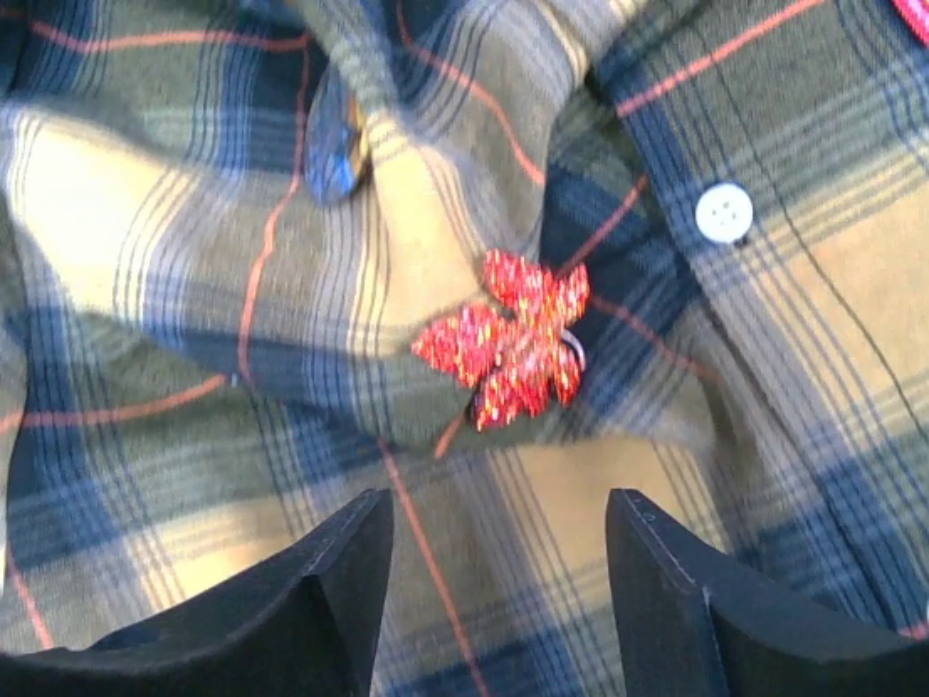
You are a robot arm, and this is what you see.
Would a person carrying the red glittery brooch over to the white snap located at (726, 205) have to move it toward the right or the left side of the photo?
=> Right.
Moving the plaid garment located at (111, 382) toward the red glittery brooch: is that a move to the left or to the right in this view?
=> Right.
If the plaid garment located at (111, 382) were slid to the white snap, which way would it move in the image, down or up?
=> Up.
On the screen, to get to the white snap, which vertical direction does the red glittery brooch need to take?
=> Up.
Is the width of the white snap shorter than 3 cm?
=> Yep.
